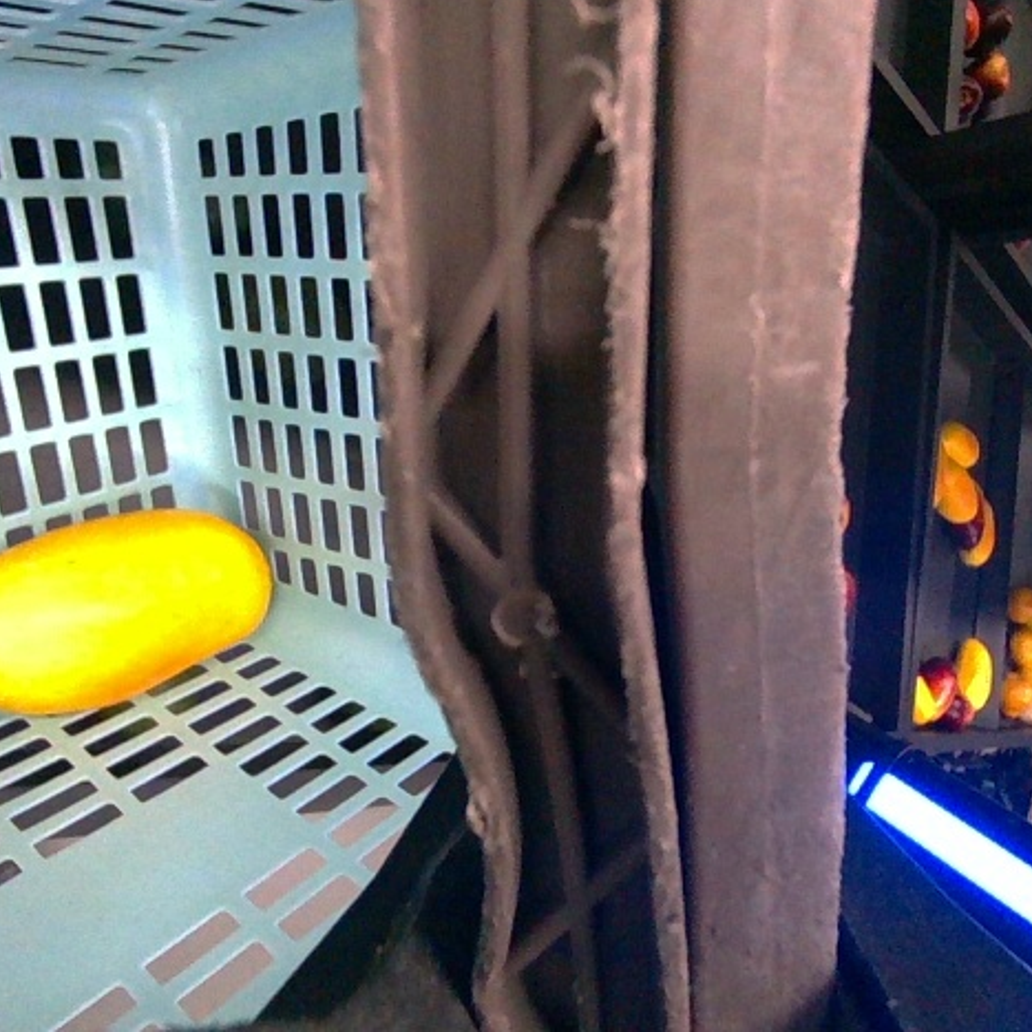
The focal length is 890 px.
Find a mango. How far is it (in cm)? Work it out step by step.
Position in the image: (98, 608)
Endpoints: (81, 521), (125, 699)
Span in pixels = √((125 − 81)² + (699 − 521)²) = 183 px
Real span ≈ 6.2 cm
Depth = focal length × real span ÷ span in pixels = 890 × 6.2 ÷ 183 = 30.2 cm
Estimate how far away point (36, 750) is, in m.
0.287
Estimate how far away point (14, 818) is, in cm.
26.0
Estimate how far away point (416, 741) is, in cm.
29.6
